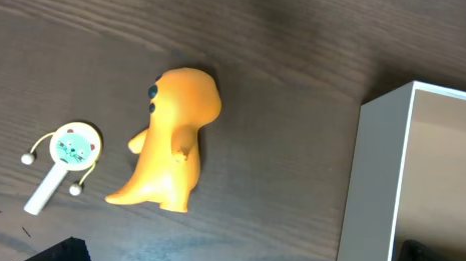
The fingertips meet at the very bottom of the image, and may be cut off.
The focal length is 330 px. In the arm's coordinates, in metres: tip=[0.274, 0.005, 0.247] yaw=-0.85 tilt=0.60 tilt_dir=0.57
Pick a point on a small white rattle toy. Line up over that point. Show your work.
Small white rattle toy: pixel (76, 141)
Going straight down, the gripper lands at: (211, 206)
Offset right in the image ≈ -0.140 m
Offset up in the image ≈ 0.065 m
Image right, in the arm's axes = (cos(yaw), sin(yaw)) = (cos(-0.85), sin(-0.85)) = (0.660, -0.751)
Image up, in the arm's axes = (-sin(yaw), cos(yaw)) = (0.751, 0.660)
Move = offset right * image right + offset up * image up = -0.140 * (0.660, -0.751) + 0.065 * (0.751, 0.660) = (-0.044, 0.148) m
New position = tip + move = (0.274, 0.005) + (-0.044, 0.148) = (0.230, 0.153) m
Distance to move = sqrt((-0.044)^2 + 0.148^2) = 0.154 m
Already lined up (within 0.02 m)? 0.154 >= 0.02, so no
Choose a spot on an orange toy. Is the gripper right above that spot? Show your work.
Orange toy: pixel (185, 106)
Going straight down, the gripper lands at: (211, 206)
Offset right in the image ≈ -0.027 m
Offset up in the image ≈ 0.093 m
Image right, in the arm's axes = (cos(yaw), sin(yaw)) = (cos(-0.85), sin(-0.85)) = (0.660, -0.751)
Image up, in the arm's axes = (-sin(yaw), cos(yaw)) = (0.751, 0.660)
Move = offset right * image right + offset up * image up = -0.027 * (0.660, -0.751) + 0.093 * (0.751, 0.660) = (0.052, 0.082) m
New position = tip + move = (0.274, 0.005) + (0.052, 0.082) = (0.326, 0.087) m
Distance to move = sqrt(0.052^2 + 0.082^2) = 0.097 m
Lined up (within 0.02 m)? 0.097 >= 0.02, so no
